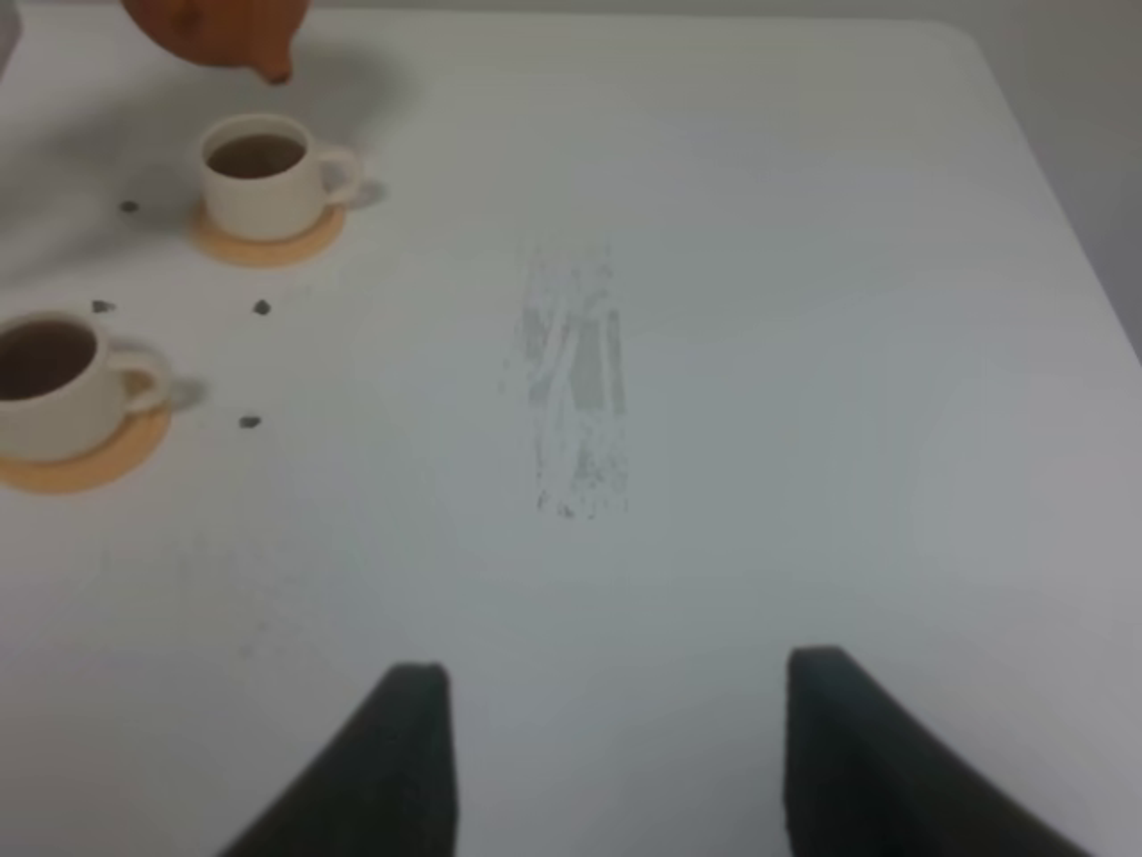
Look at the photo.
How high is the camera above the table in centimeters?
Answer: 34.9
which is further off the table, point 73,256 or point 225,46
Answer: point 225,46
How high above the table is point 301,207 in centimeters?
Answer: 2.1
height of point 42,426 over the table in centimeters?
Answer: 3.1
